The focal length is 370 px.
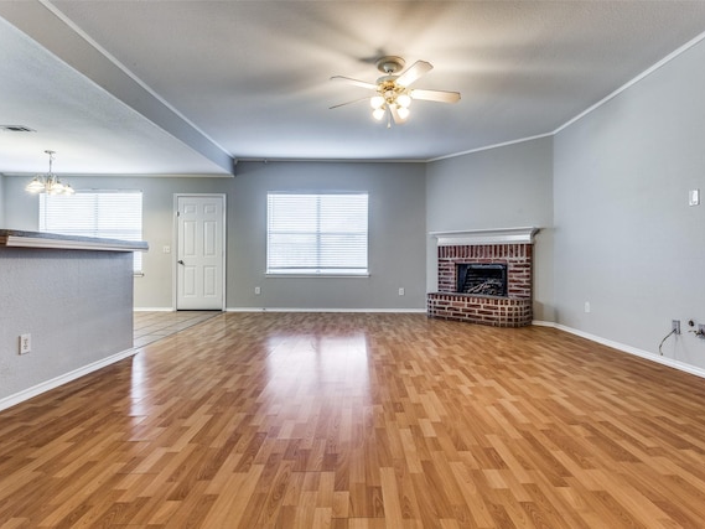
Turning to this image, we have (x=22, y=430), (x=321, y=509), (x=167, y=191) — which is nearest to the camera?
(x=321, y=509)

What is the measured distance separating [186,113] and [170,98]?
1.31ft

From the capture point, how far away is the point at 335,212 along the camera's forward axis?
639 cm

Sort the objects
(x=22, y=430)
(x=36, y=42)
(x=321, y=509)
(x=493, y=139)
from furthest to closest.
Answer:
(x=493, y=139), (x=36, y=42), (x=22, y=430), (x=321, y=509)

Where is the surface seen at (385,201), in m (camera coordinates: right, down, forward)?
(0.58, -1.08, 6.32)

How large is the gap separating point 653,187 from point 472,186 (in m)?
2.61

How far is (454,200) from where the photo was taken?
5.92 meters

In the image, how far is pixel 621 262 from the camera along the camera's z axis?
12.1 ft

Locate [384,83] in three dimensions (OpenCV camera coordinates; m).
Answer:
(0.27, -1.52, 3.12)

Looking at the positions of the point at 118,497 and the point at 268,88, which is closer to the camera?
the point at 118,497

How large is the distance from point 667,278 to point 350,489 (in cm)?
329

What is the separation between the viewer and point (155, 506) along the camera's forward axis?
137 cm

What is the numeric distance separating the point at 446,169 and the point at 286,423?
500 cm

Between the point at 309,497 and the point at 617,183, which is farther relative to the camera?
the point at 617,183

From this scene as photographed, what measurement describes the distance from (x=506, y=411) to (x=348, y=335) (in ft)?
8.15

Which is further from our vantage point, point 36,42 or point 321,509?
point 36,42

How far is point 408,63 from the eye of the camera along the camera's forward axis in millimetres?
3156

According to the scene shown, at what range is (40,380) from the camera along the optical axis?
8.53ft

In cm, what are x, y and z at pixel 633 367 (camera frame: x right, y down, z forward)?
(235, 86, 303)

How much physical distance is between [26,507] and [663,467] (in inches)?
98.8

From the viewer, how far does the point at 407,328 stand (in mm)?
4817

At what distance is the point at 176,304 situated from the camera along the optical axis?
6500 mm

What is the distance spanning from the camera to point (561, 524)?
122cm
